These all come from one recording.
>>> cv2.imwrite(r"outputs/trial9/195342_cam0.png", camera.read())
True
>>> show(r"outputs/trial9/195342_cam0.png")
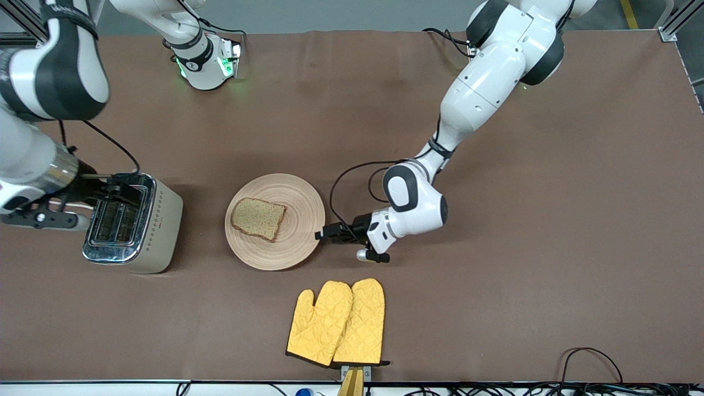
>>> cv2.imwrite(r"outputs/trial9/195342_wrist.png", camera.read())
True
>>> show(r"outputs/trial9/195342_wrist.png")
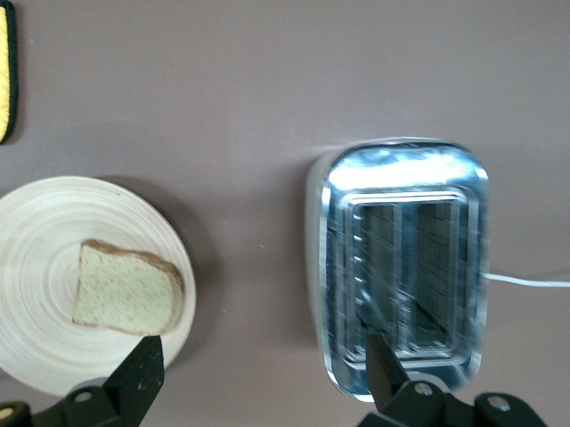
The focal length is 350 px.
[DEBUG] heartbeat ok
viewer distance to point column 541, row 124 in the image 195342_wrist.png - 19in
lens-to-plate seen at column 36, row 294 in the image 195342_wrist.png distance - 19in
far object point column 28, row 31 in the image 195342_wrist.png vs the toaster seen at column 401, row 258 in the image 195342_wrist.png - point column 28, row 31 in the image 195342_wrist.png
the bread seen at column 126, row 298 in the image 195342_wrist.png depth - 18in
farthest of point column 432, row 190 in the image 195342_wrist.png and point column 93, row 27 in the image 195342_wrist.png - point column 93, row 27 in the image 195342_wrist.png
